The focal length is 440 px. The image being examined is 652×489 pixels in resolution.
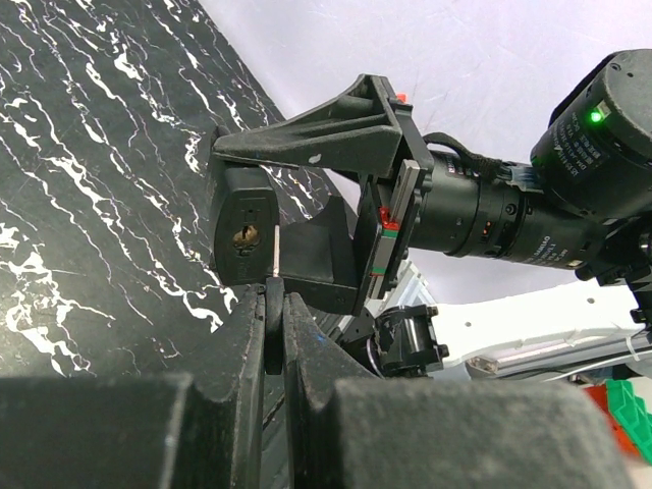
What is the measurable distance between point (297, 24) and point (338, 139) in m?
0.602

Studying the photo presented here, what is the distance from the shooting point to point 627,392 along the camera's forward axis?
2.517m

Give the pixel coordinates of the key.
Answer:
(274, 254)

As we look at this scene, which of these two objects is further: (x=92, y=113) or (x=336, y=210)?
(x=92, y=113)

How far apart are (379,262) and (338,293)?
0.092 feet

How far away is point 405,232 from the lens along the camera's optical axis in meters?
0.216

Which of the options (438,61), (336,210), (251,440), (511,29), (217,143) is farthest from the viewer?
(438,61)

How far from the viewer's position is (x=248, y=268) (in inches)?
8.19

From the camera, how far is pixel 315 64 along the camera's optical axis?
0.721 m

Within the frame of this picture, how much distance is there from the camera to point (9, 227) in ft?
1.208

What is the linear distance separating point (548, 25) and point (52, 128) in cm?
60.2

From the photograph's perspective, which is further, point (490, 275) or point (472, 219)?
point (490, 275)

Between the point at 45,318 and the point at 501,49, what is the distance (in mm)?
628

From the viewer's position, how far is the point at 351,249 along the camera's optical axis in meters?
0.263

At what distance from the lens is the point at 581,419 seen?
0.034 meters

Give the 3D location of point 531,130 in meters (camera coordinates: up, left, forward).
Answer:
(0.157, -0.281, 0.638)

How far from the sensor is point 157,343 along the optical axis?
42.5cm

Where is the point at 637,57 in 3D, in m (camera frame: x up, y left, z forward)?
(0.076, -0.125, 0.192)
